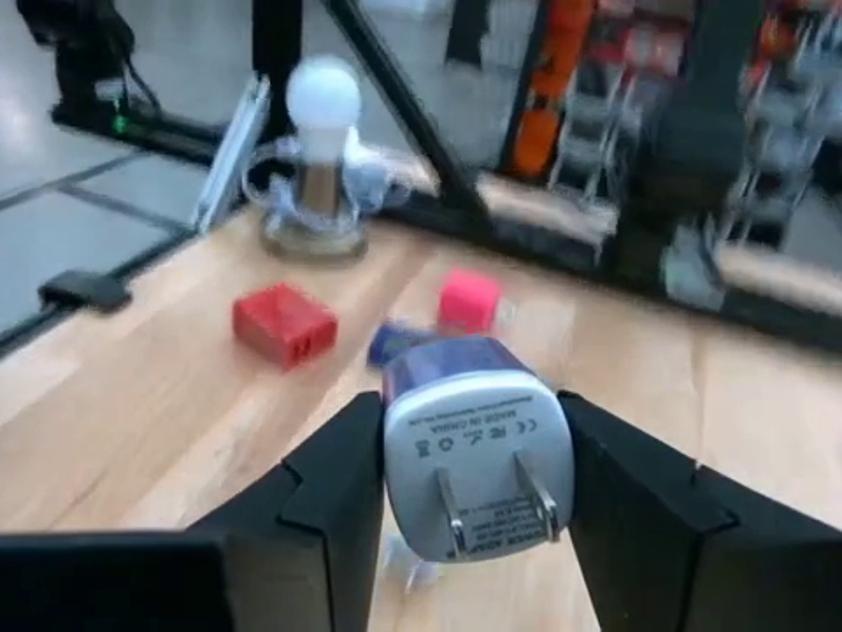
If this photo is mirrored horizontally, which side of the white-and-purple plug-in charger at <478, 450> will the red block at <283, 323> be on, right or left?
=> right
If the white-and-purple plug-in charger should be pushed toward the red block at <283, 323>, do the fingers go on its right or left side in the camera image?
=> right
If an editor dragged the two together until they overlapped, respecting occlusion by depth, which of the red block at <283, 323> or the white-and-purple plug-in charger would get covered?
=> the red block
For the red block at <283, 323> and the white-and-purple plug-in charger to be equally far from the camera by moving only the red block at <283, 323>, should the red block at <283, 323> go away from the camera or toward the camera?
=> toward the camera
